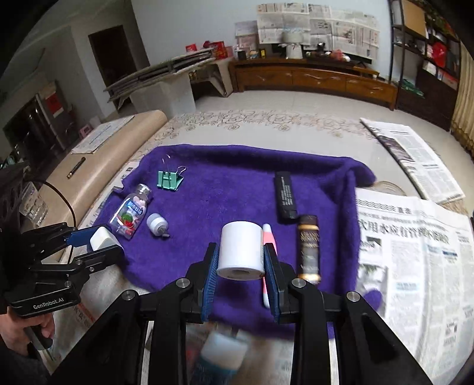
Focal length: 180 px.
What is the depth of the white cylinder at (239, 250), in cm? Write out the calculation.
Physical span ≈ 2.6 cm
Opposite edges: (219, 250), (262, 250)
Span in the image = 262 − 219 = 43 px
Distance = focal length × physical span / span in the image = 180 × 2.6 / 43 = 10.9 cm
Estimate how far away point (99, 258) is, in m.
0.12
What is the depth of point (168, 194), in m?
0.27
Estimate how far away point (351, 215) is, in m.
0.16
